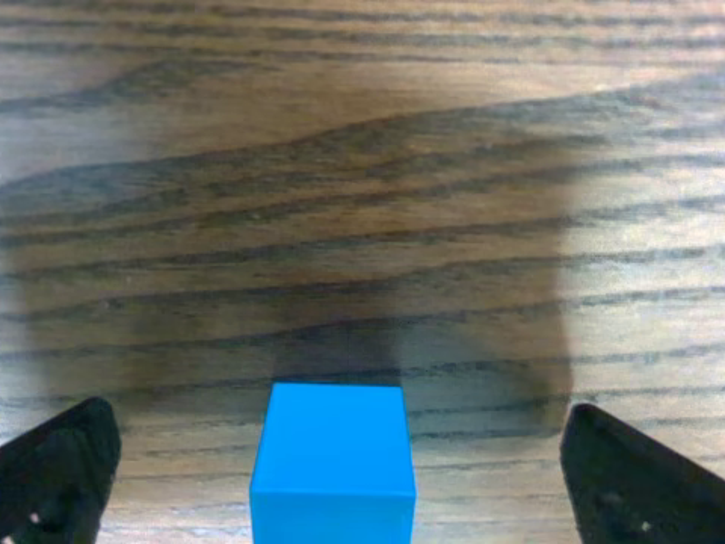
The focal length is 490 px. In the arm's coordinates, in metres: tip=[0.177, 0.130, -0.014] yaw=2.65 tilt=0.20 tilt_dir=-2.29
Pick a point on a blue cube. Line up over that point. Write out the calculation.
Blue cube: at (333, 463)
Where the gripper would land: (342, 423)
Error right in the picture ≈ -0.001 m
Error up in the picture ≈ 0.006 m (measured in the arm's xy plane; from this camera angle, the point appears below the landing spot)
Picture right, in the arm's axes = (cos(yaw), sin(yaw)) = (cos(2.65), sin(2.65)) = (-0.882, 0.472)
Picture up, in the arm's axes = (-sin(yaw), cos(yaw)) = (-0.472, -0.882)
Move = error right × picture right + error up × picture up = -0.001 × (-0.882, 0.472) + 0.006 × (-0.472, -0.882) = (-0.002, -0.006) m
Goal = tip + move = (0.177, 0.130) + (-0.002, -0.006) = (0.175, 0.124) m
Length of the move = √((-0.002)² + (-0.006)²) = 0.006 m
Lined up before the move (within 0.02 m)? 0.006 < 0.02, so yes
